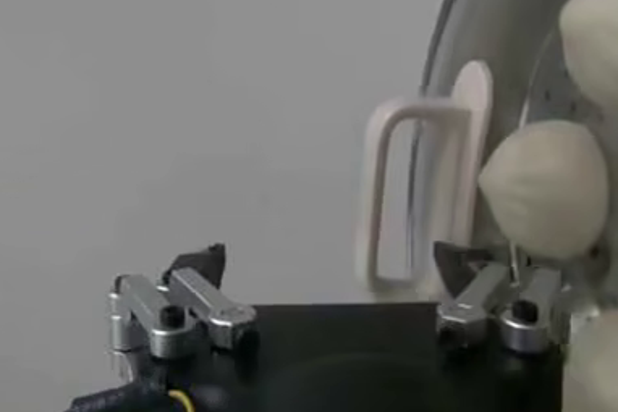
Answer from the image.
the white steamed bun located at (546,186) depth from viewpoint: 10.6 inches.
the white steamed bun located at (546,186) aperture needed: 2.4 inches.
